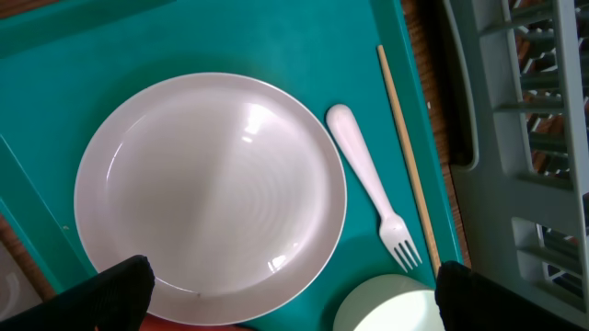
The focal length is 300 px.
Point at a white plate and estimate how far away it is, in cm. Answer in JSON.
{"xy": [212, 182], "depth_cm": 22.3}
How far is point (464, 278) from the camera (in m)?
0.081
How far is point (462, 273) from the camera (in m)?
0.083
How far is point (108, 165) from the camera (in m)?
0.202
